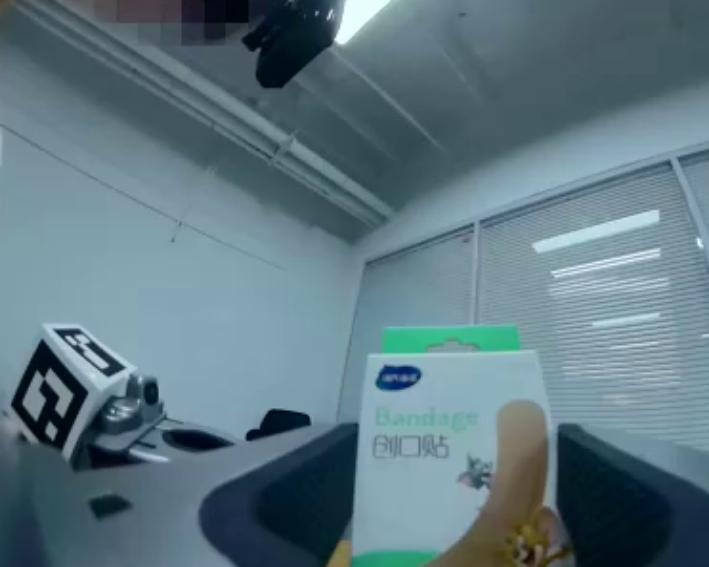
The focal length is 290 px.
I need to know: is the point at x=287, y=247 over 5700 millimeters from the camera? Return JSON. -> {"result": false}
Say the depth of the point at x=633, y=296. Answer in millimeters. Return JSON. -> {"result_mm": 756}
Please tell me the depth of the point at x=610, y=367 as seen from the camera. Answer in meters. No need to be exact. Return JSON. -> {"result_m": 0.76}
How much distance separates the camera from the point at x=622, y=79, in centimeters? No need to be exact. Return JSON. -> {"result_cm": 98}
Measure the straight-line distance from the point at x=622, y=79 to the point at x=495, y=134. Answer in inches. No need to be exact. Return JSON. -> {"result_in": 36}
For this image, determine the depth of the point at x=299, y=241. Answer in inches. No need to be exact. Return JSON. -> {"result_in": 95}
